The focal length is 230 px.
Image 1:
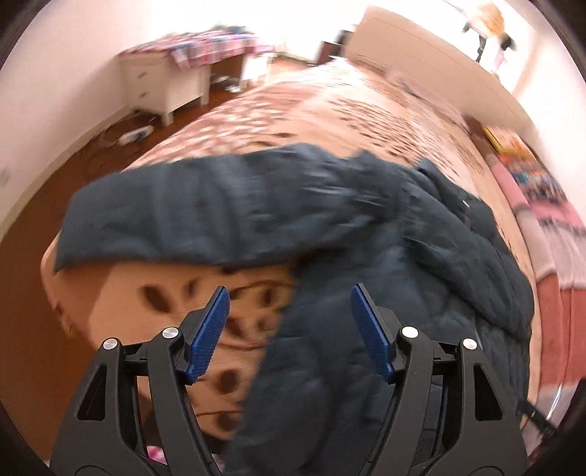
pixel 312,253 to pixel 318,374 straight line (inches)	4.5
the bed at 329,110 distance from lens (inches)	20.0
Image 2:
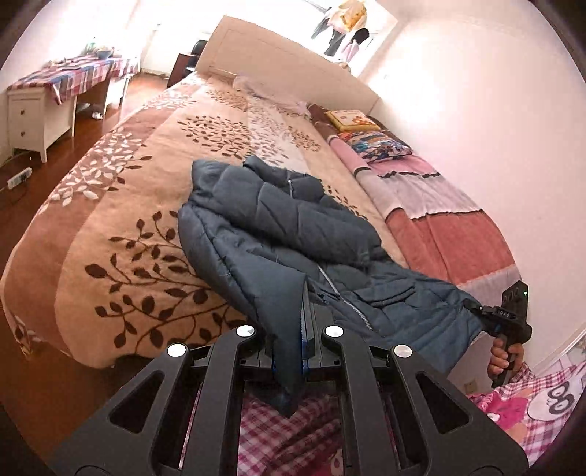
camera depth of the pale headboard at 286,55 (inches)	57.0
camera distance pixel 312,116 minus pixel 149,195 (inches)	51.1
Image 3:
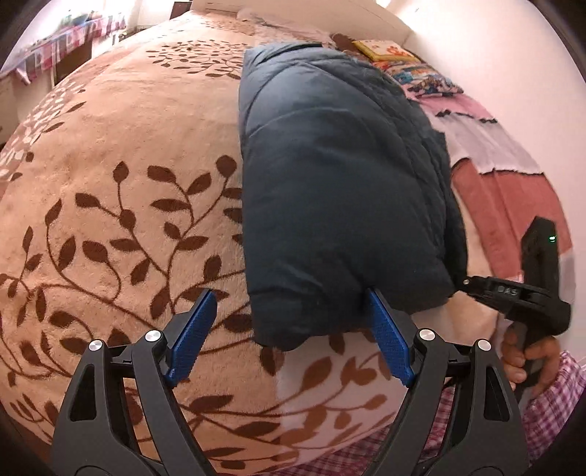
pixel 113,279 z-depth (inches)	4.7
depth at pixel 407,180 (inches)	5.3
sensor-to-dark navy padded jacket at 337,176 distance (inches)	4.5
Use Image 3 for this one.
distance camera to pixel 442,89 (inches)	28.5
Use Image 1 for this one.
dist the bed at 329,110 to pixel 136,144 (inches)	40.5
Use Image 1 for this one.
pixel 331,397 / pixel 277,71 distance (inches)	107.5
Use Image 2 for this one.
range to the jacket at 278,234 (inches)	15.4
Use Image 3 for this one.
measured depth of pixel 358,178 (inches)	4.6
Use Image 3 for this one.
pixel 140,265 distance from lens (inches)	5.3
